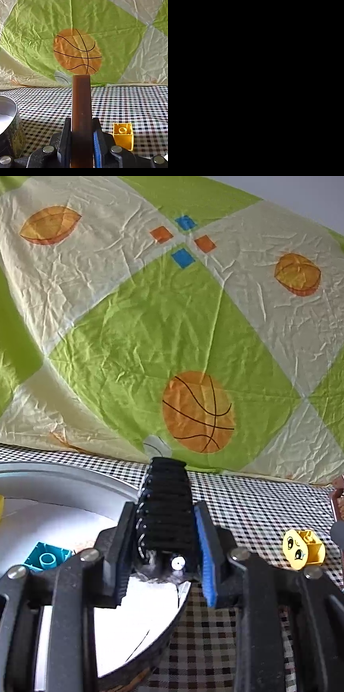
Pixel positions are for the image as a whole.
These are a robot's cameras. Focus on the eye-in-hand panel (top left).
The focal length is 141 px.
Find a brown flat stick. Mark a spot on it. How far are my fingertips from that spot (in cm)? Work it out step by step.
Where the fingertips would meet: pixel (81, 124), depth ≈ 12.9 cm
Brown flat stick: pixel (81, 122), depth ≈ 10.4 cm
Forward = object depth − fingertip depth = 10.4 − 12.9 = -2.5 cm
Right of the fingertips ≈ 0.0 cm
Down from the fingertips ≈ -0.9 cm
Total distance = √(forward² + right² + down²) = √((-2.5)² + 0.0² + (-0.9)²) = 2.7 cm
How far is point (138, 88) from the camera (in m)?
0.451
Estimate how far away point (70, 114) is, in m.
0.343
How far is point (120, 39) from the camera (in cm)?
40.7
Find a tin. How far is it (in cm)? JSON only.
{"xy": [9, 134], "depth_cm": 19.0}
